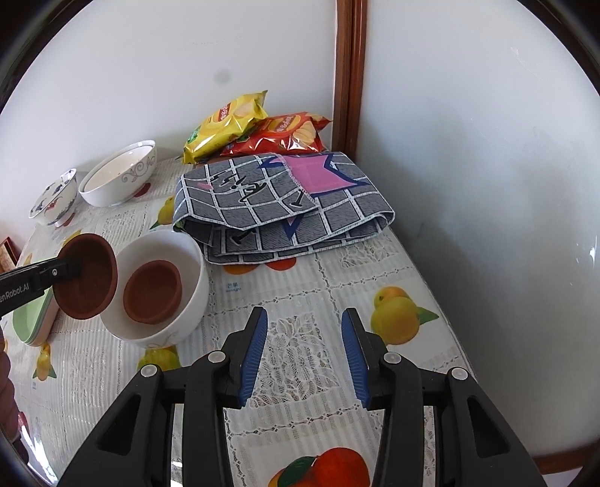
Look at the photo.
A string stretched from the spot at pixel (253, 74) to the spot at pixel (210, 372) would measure 56 cm.
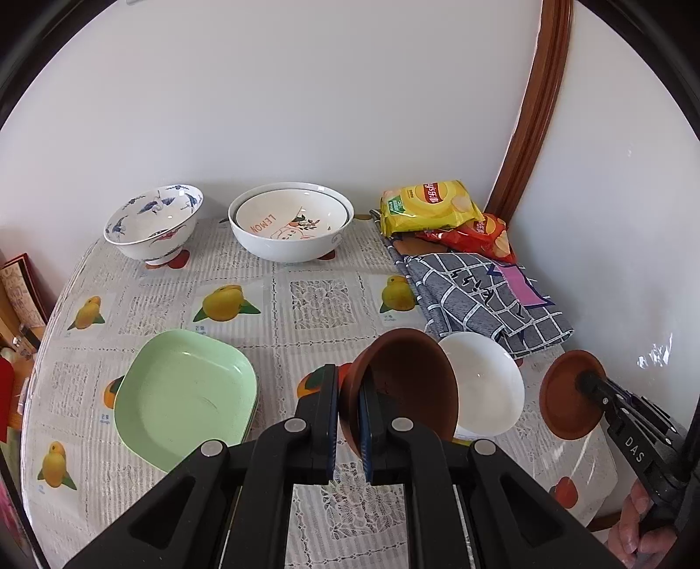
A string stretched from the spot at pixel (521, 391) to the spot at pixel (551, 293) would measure 41 cm.
